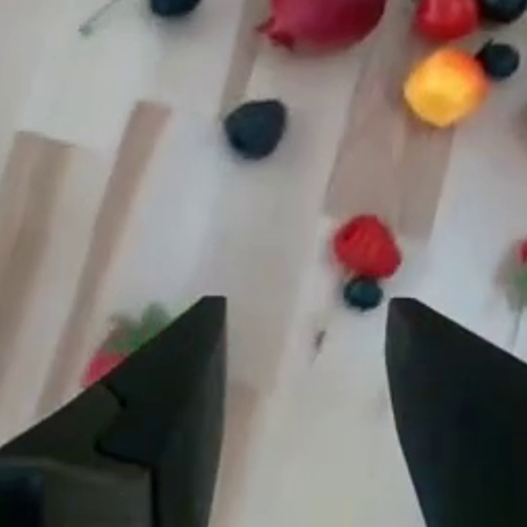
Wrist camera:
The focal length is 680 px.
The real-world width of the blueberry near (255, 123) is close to 2.3 cm.
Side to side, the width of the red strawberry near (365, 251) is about 2.7 cm.
